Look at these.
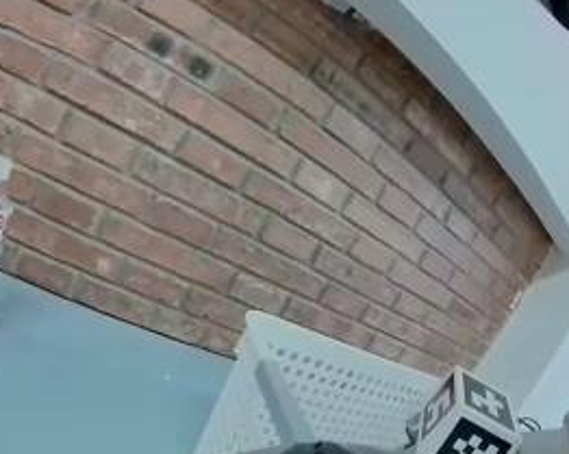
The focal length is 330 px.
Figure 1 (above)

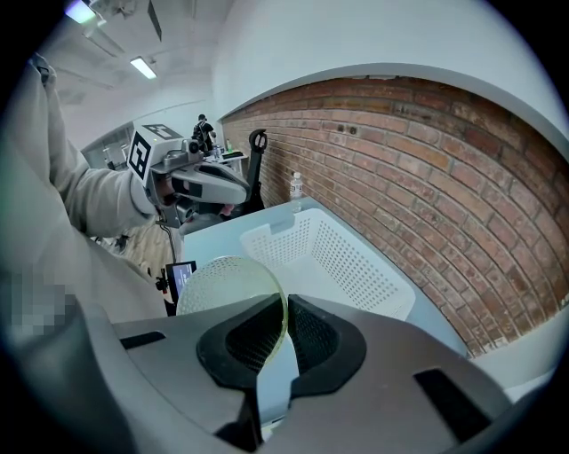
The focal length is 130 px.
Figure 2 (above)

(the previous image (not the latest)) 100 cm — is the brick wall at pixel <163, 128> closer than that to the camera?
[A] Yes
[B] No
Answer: [A] Yes
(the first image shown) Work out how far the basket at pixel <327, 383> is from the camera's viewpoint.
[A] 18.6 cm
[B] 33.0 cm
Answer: [B] 33.0 cm
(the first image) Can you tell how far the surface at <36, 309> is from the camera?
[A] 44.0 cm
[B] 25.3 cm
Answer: [A] 44.0 cm
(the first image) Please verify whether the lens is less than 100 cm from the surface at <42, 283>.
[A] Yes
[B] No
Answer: [A] Yes
